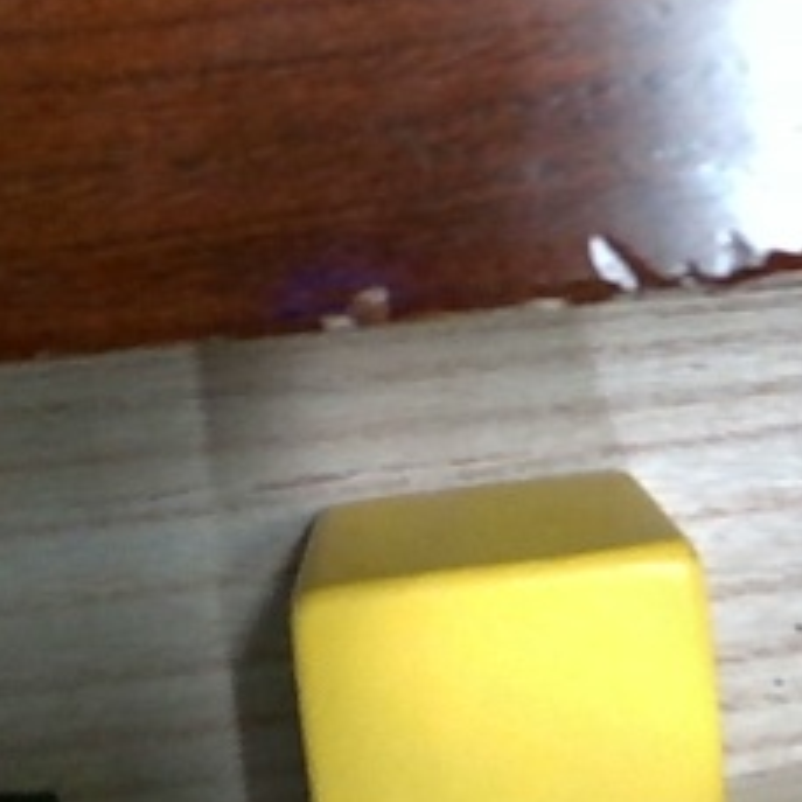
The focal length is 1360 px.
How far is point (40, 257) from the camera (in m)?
0.110
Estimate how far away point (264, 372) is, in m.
0.197
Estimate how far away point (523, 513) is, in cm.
18.1
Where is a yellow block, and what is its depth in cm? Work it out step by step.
Location: (502, 639)
Edges: (305, 748), (716, 698)
Size in the image = √((716 − 305)² + (748 − 698)²) = 414 px
Actual size ≈ 4.8 cm
Distance = focal length × actual size ÷ size in the image = 1360 × 4.8 ÷ 414 = 15.8 cm
